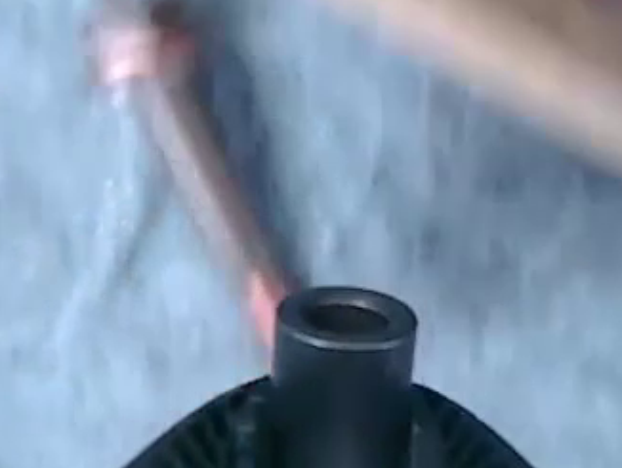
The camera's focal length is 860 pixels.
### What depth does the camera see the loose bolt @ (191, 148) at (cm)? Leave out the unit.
14.1

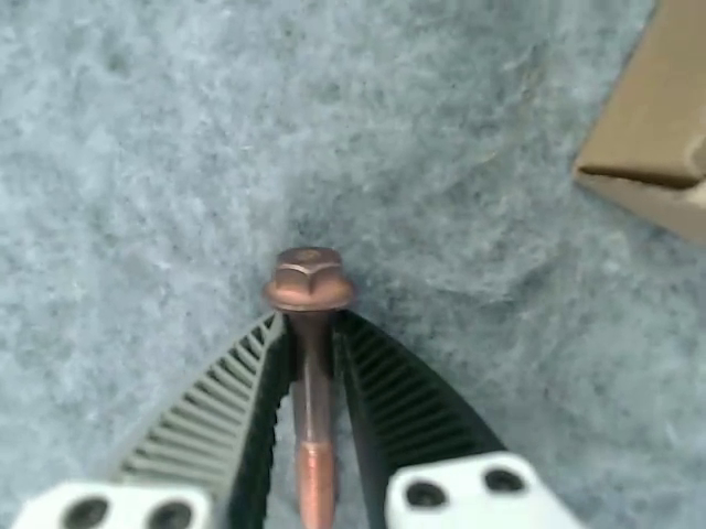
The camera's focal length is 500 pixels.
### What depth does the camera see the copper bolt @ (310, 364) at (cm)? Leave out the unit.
11.6

